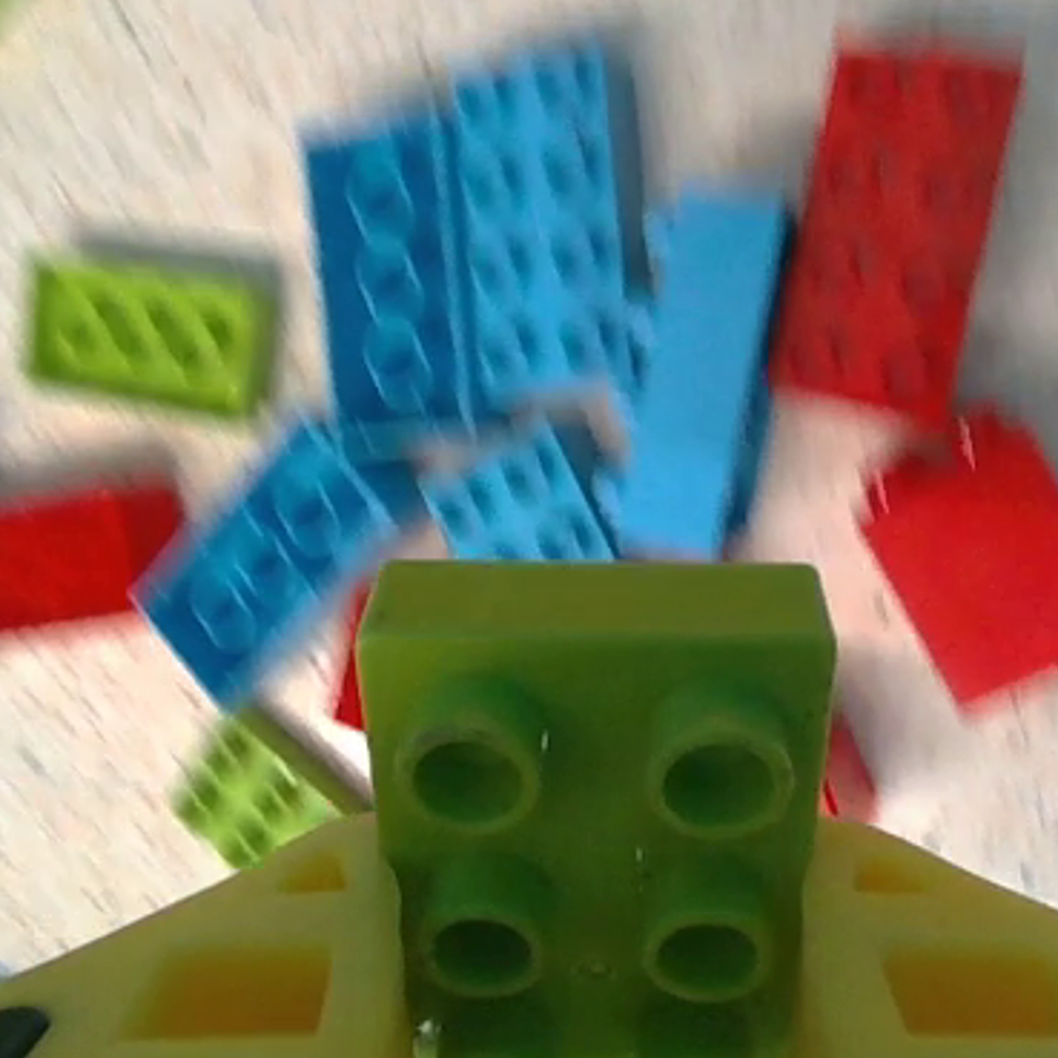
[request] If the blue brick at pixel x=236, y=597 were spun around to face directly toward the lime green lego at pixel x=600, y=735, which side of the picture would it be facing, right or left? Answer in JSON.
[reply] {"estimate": "right"}
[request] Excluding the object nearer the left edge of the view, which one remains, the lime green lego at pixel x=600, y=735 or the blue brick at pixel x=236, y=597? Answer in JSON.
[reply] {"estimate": "the lime green lego"}
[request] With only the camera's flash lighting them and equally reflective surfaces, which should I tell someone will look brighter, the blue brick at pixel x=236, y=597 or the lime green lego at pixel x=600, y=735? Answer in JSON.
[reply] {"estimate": "the lime green lego"}
